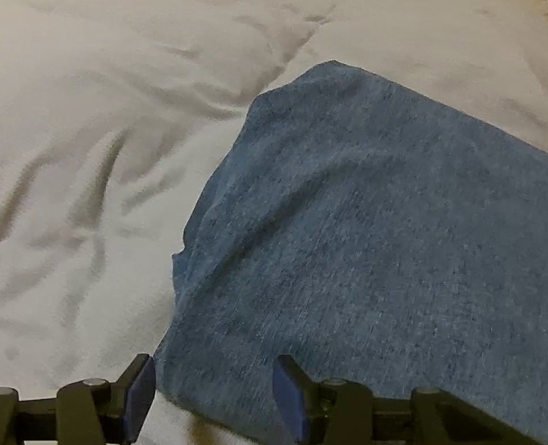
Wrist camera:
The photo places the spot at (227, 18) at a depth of 42.4 centimeters.
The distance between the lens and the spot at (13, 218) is 25.7 centimeters.
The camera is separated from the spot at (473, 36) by 36.4 centimeters.
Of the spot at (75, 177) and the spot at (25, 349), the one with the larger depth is the spot at (75, 177).
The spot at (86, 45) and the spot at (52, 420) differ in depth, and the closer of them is the spot at (52, 420).
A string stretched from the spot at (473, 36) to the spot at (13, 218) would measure 44.2 centimeters.
